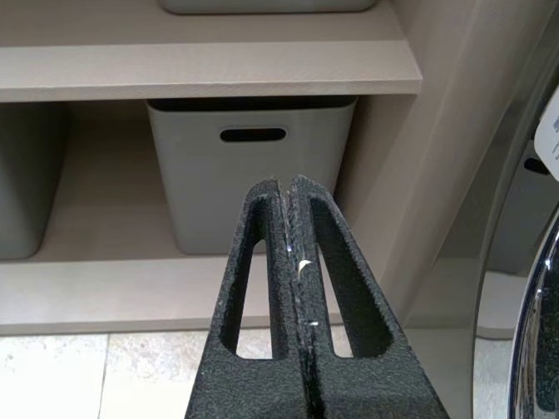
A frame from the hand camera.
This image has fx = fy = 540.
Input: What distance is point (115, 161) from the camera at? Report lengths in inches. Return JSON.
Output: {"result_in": 37.3}
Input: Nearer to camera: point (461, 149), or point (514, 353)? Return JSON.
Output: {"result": "point (514, 353)"}
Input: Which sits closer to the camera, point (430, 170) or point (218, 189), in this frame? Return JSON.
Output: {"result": "point (430, 170)"}
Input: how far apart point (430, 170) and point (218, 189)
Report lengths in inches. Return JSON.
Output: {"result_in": 11.8}
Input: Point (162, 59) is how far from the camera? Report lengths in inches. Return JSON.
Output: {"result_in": 19.6}
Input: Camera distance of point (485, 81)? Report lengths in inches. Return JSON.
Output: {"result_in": 17.6}
